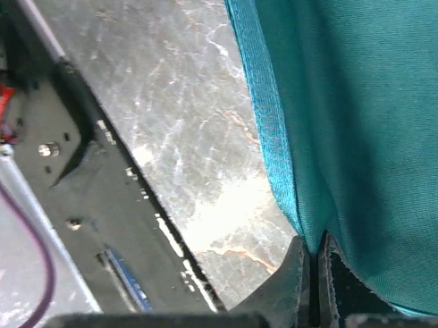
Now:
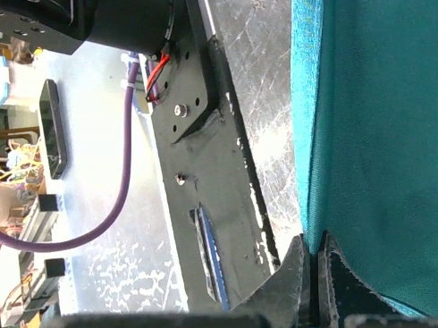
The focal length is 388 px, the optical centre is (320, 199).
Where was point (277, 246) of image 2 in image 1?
[203, 272]
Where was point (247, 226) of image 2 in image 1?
[165, 258]
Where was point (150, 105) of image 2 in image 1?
[7, 146]
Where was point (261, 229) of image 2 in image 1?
[182, 257]
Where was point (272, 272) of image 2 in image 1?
[206, 298]
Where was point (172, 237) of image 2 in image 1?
[83, 285]
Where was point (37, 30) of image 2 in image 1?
out of view
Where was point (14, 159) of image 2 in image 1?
out of view
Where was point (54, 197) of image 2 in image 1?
out of view
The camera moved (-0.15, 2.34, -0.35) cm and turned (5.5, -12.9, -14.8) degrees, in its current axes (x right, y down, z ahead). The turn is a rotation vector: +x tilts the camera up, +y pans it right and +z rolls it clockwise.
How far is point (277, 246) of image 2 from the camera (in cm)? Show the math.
In image 1: (203, 272)
Lens distortion: small
Without the rotation = (203, 272) rotated by (-5.5, 12.9, 14.8) degrees = (273, 286)
Shift in y = 286 - 246 = 40 px
Pixels from centre = 286 - 199 = 87 px
Depth = (focal length * move down - pixels from centre * move ahead) / shift = (388 * 2.34 - 87 * (-0.35)) / 40 = (907.92 - (-30.45)) / 40 = 938.37 / 40 = 23.5 cm
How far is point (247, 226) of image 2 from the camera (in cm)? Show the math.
In image 1: (165, 258)
Lens distortion: small
Without the rotation = (165, 258) rotated by (-5.5, 12.9, 14.8) degrees = (243, 262)
Shift in y = 262 - 226 = 36 px
Pixels from centre = 262 - 199 = 63 px
Depth = (focal length * move down - pixels from centre * move ahead) / shift = (388 * 2.34 - 63 * (-0.35)) / 36 = (907.92 - (-22.05)) / 36 = 929.97 / 36 = 25.8 cm
